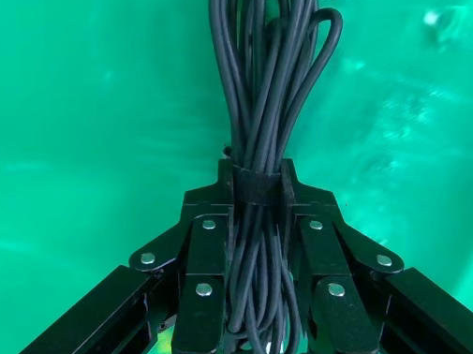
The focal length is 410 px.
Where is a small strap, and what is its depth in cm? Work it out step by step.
Pixel: (257, 184)
Edges: (253, 203), (258, 172)
Apparent span = sqrt((258 - 253)^2 + (203 - 172)^2) = 31 px
True span: about 1.2 cm
Distance = focal length * true span / apparent span = 410 * 1.2 / 31 = 15.9 cm
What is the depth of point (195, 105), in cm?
17.2
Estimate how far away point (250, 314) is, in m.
0.157
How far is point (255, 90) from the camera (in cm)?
15.0
